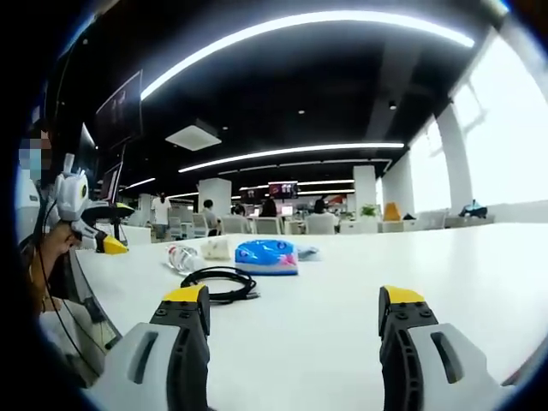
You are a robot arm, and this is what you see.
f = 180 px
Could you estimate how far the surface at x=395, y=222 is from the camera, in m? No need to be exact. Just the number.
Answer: 2.79
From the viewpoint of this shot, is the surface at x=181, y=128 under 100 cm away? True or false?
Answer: False
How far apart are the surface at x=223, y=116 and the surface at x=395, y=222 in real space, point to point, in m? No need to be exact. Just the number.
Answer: 3.71
